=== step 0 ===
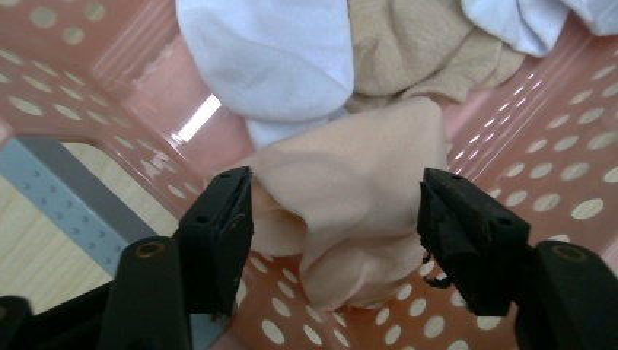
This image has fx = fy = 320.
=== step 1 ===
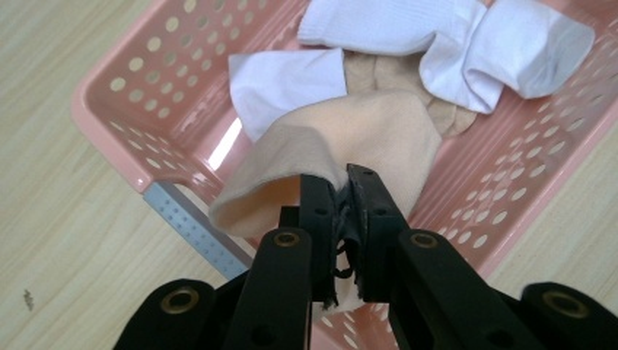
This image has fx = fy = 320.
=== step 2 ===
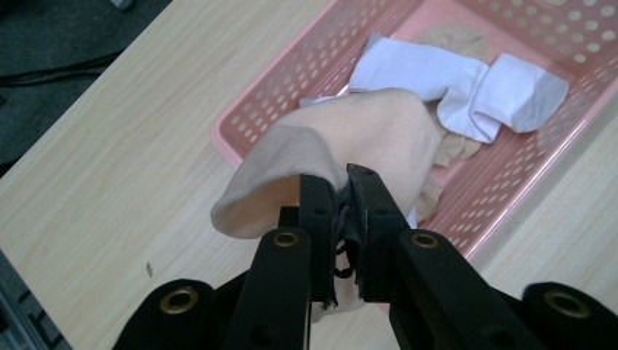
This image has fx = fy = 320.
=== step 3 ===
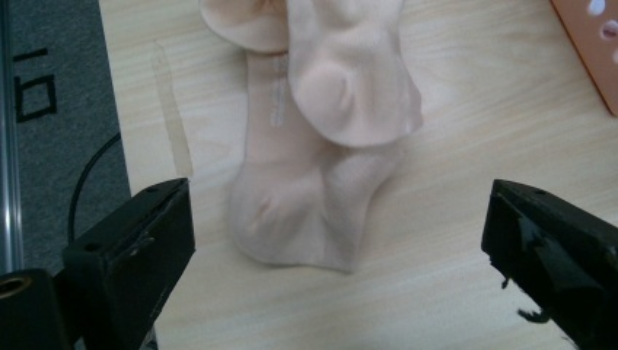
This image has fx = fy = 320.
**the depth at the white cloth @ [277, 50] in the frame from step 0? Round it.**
14 cm

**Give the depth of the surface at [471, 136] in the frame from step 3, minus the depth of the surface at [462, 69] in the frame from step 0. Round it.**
3 cm

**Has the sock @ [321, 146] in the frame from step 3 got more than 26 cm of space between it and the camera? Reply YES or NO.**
NO

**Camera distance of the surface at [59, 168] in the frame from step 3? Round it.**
83 cm

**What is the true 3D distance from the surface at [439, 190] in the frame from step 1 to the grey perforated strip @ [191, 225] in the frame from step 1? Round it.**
17 cm

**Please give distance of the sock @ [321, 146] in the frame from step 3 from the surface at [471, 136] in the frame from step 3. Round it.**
9 cm

